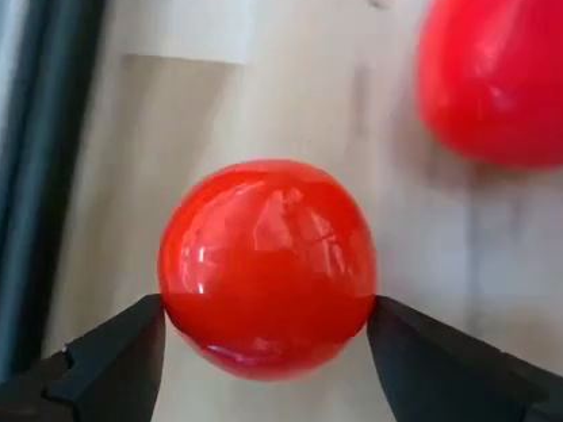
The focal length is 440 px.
gripper opening for the glossy red ball = 5 centimeters
front-most of the black frame rail, the glossy red ball = The glossy red ball
true distance the black frame rail located at (42, 152) to the glossy red ball located at (264, 261) = 9 centimeters
